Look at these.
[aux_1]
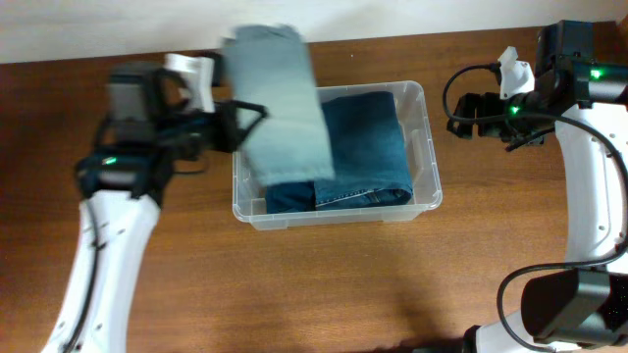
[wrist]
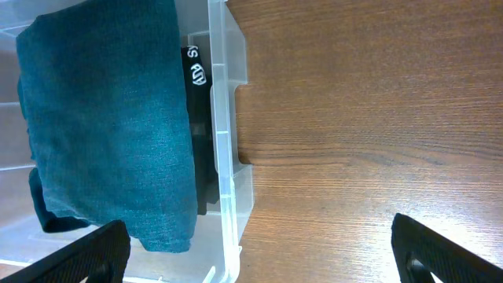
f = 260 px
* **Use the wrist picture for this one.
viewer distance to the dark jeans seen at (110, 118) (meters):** 0.23
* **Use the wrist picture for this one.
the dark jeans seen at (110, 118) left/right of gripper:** left
